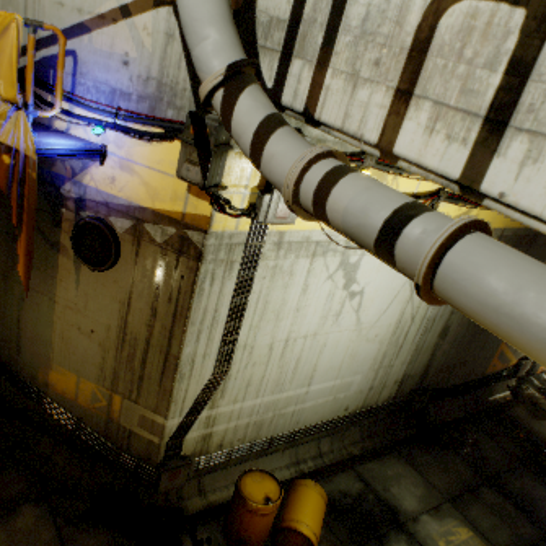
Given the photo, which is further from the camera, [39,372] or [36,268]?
[39,372]

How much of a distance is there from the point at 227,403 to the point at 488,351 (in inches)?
326

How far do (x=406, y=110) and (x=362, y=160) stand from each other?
11.8ft

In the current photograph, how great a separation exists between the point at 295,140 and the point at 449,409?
1163 centimetres

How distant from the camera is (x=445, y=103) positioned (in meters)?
3.92

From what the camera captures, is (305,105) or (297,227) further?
(297,227)

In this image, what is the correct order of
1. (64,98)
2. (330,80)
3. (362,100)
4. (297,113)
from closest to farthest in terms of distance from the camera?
(362,100) < (330,80) < (297,113) < (64,98)

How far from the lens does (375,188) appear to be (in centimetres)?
390

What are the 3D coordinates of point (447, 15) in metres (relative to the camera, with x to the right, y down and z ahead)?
(1.25, -1.86, 3.87)

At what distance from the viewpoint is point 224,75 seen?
4.79 m

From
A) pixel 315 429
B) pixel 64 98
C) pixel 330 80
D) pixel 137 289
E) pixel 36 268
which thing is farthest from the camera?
pixel 315 429

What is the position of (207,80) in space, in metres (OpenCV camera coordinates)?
(-0.62, -1.79, 4.84)

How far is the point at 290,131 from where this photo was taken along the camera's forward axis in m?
4.71

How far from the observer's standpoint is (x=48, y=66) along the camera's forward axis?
6898mm

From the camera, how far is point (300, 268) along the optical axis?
829 cm

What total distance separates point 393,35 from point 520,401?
1429cm

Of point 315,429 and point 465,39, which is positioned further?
point 315,429

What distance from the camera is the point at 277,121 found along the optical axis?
476 centimetres

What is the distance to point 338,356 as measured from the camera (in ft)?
33.3

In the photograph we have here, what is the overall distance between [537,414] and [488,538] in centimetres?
587

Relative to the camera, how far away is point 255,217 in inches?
280

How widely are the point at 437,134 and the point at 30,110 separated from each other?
4.98 metres

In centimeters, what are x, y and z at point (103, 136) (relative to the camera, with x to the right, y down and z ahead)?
(-231, -185, 696)
